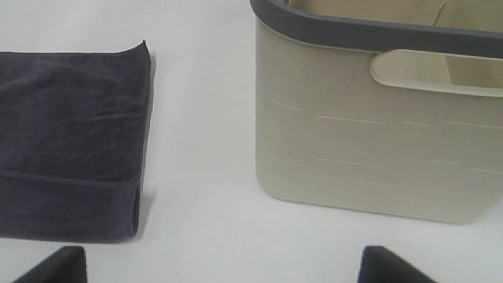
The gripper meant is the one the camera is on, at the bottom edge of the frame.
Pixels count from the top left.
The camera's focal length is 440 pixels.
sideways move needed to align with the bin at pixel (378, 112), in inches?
4.3 inches right.

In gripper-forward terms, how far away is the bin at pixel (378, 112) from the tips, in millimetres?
186 millimetres.

